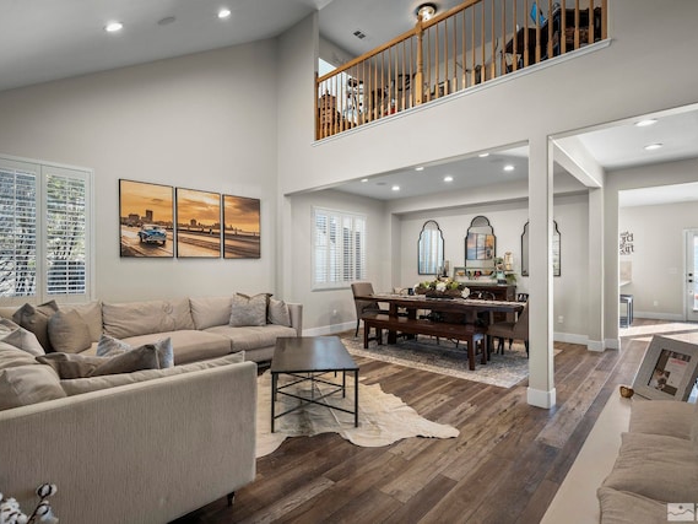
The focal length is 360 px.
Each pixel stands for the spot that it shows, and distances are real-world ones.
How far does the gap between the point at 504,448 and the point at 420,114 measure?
3305 millimetres

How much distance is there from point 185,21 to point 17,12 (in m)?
1.81

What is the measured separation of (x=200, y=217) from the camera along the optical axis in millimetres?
4920

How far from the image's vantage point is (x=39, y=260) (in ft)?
12.2

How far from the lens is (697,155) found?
456 centimetres

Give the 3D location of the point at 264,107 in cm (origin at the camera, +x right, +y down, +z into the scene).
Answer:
(-135, -246, 569)

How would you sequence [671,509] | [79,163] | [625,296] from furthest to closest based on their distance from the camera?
[625,296]
[79,163]
[671,509]

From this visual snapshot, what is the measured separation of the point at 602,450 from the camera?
4.72ft

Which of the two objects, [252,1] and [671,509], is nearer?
[671,509]

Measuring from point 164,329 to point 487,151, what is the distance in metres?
4.01

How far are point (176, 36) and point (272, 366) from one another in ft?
12.5

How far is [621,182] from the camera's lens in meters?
5.22

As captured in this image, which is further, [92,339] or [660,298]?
[660,298]

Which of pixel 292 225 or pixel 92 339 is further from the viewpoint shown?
pixel 292 225

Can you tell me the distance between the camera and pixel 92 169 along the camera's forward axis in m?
4.05

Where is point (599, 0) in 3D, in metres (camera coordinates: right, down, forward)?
(3.02, -3.16, 4.31)

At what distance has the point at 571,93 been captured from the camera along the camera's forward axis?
2987 millimetres

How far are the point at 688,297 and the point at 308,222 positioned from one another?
329 inches

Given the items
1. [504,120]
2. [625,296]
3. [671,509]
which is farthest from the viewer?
[625,296]

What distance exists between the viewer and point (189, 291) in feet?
15.8

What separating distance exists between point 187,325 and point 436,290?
11.1 ft

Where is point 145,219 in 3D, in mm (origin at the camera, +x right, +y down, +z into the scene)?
(-2533, -532, 4437)

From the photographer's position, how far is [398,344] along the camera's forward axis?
560cm
